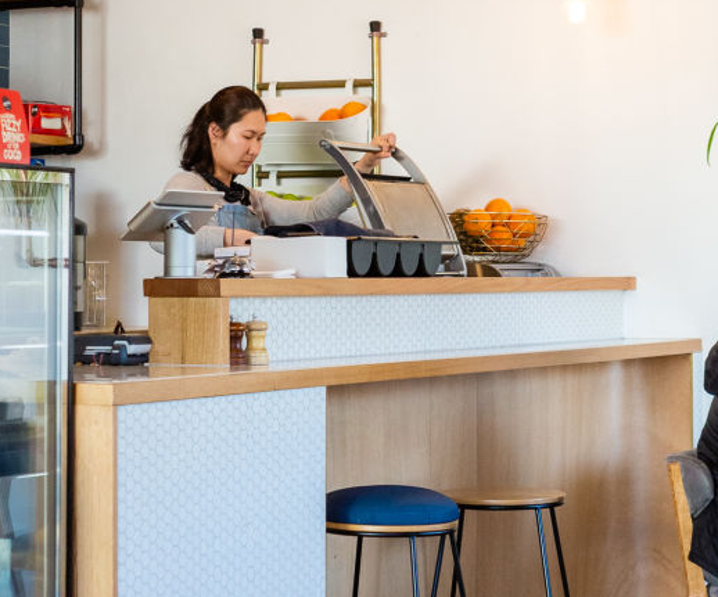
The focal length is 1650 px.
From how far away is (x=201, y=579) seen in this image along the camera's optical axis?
3.08 meters

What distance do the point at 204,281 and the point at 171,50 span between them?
2616 millimetres

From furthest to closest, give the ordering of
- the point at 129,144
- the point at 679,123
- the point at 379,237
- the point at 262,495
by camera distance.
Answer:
1. the point at 129,144
2. the point at 679,123
3. the point at 379,237
4. the point at 262,495

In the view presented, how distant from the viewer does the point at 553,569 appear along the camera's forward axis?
16.0 feet

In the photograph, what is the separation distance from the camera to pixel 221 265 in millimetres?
3689

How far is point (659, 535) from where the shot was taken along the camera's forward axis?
5104 mm

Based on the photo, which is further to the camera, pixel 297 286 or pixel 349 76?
pixel 349 76

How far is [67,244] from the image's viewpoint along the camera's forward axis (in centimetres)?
291

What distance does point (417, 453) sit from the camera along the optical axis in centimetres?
422

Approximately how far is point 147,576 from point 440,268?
5.57 feet

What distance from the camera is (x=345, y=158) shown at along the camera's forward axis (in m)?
4.38

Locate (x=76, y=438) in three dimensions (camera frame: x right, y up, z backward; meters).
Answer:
(-0.49, -0.24, -2.87)

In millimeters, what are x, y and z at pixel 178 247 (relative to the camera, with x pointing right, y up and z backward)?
(-399, 113, -3632)

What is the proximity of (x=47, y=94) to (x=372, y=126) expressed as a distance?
55.2 inches

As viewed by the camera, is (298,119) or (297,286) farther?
(298,119)

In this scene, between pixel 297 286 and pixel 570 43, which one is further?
pixel 570 43

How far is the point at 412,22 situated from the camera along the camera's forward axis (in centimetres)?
551

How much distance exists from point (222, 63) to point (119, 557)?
3.25 meters

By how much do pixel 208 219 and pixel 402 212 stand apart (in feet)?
2.39

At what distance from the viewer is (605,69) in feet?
17.1

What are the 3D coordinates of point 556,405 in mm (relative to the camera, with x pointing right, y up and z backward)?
(578, -312, -4884)

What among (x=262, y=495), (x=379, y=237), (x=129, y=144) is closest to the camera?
(x=262, y=495)

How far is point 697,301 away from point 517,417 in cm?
81
